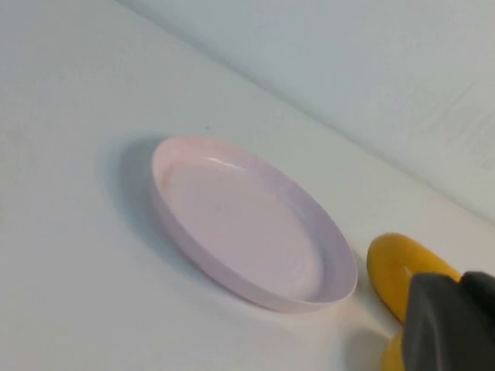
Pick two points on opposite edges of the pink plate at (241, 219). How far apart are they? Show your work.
Physical size ≈ 17.6 cm
Edge pixels: (152, 158), (346, 296)
Size in the image = sqrt((346 - 152)^2 + (296 - 158)^2) = 238 px
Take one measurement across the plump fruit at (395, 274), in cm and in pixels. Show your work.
Physical size ≈ 5.3 cm
Edge pixels: (376, 290), (428, 250)
Size in the image = sqrt((428 - 376)^2 + (290 - 250)^2) = 66 px
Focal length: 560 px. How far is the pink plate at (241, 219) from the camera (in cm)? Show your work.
Distance = focal length * physical size / size in the image = 560 * 17.6 / 238 = 41.4 cm
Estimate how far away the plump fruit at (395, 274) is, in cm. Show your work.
Distance = focal length * physical size / size in the image = 560 * 5.3 / 66 = 45.0 cm
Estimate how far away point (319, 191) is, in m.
0.588
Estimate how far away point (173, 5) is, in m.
0.718
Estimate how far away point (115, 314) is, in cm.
30.0
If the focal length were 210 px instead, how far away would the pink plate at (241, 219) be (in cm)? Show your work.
Distance = focal length * physical size / size in the image = 210 * 17.6 / 238 = 15.5 cm
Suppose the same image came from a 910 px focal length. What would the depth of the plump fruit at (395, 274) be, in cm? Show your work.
Distance = focal length * physical size / size in the image = 910 * 5.3 / 66 = 73.1 cm
